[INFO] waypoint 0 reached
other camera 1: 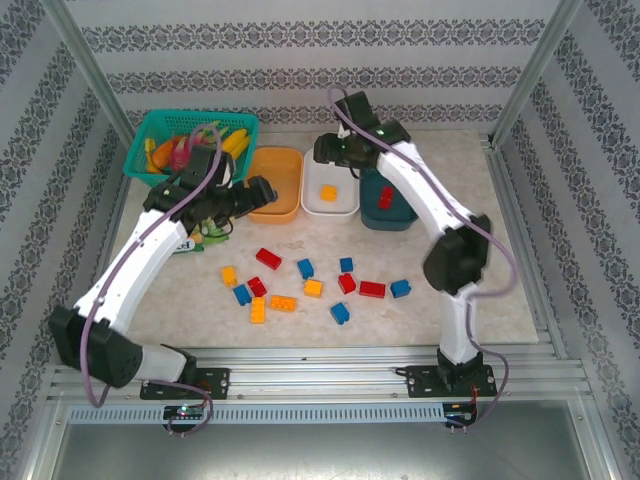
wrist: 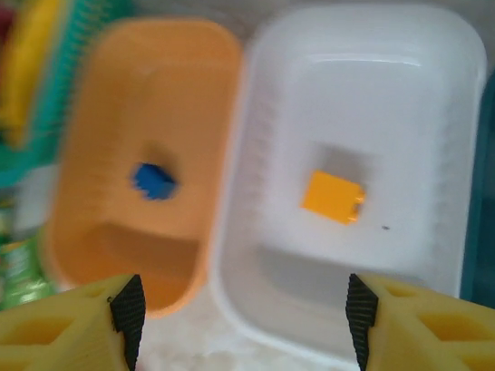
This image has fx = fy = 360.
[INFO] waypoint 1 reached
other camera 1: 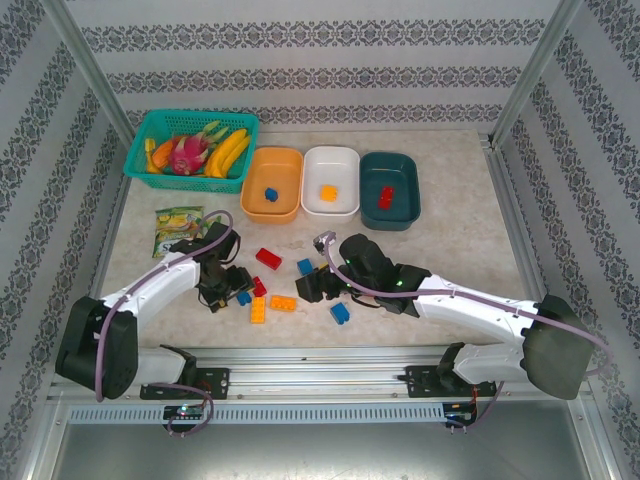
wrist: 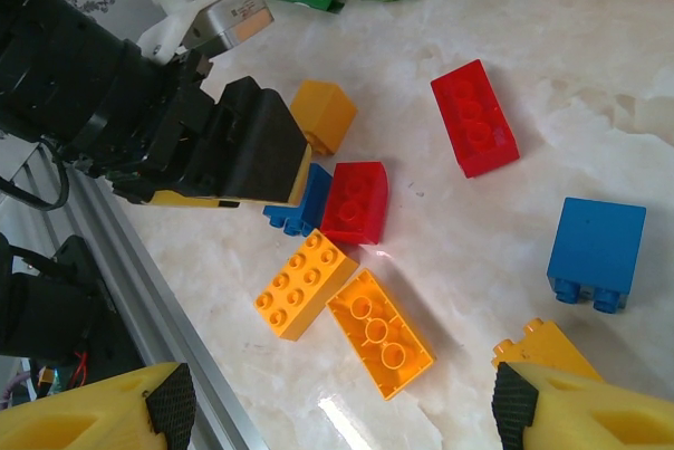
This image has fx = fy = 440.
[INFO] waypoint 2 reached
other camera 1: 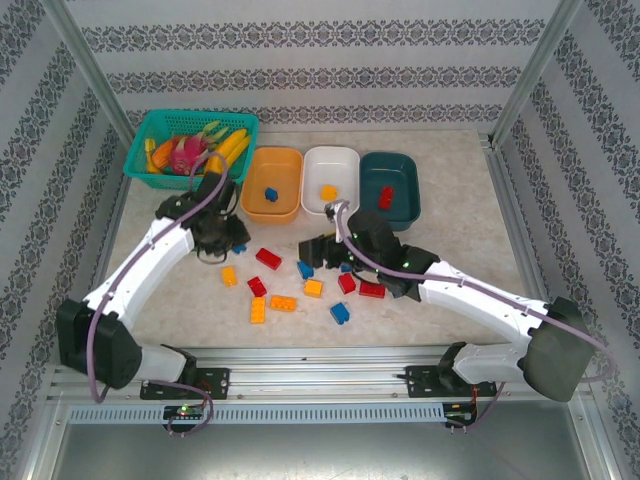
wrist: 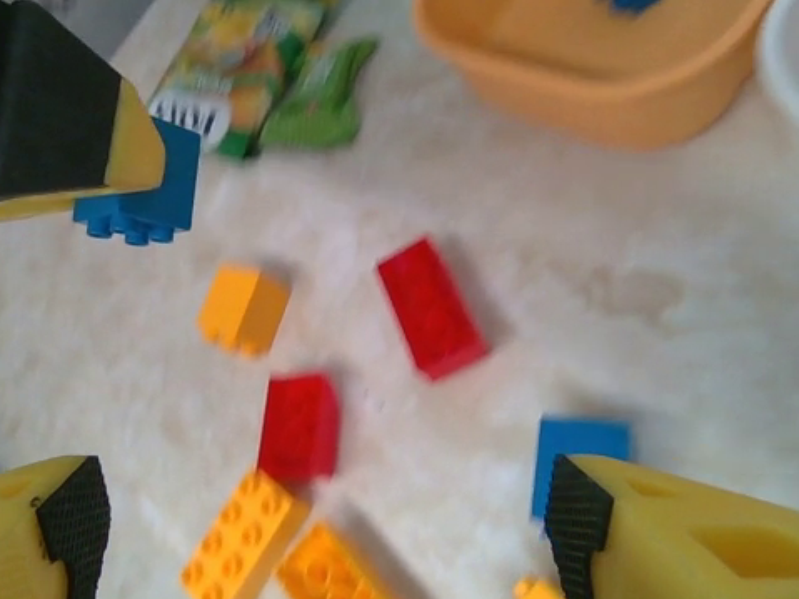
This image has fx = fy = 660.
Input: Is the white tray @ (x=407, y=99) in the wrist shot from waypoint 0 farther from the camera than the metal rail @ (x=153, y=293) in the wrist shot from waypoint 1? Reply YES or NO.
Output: NO
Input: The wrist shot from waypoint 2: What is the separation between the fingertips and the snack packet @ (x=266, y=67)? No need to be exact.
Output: 0.40 metres
